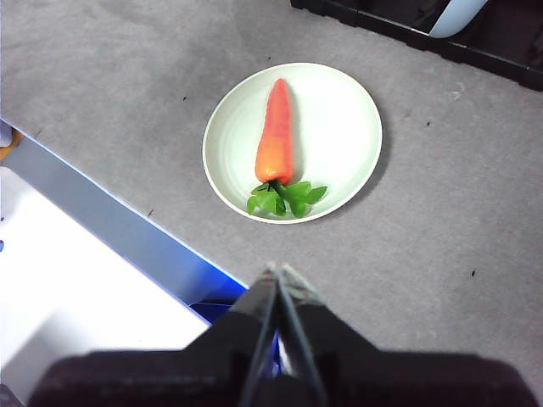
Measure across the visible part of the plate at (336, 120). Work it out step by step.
True size ≈ 19.4 cm
Edges: (203, 143), (381, 143)
Apparent size = 381 - 203 = 178 px
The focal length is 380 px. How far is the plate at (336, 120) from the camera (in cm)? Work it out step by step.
Distance = focal length · true size / apparent size = 380 · 19.4 / 178 = 41.4 cm
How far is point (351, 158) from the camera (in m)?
0.413
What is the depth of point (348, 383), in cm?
5.3
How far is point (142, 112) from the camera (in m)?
0.498
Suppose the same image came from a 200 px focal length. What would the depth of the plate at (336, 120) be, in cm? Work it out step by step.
Distance = focal length · true size / apparent size = 200 · 19.4 / 178 = 21.8 cm
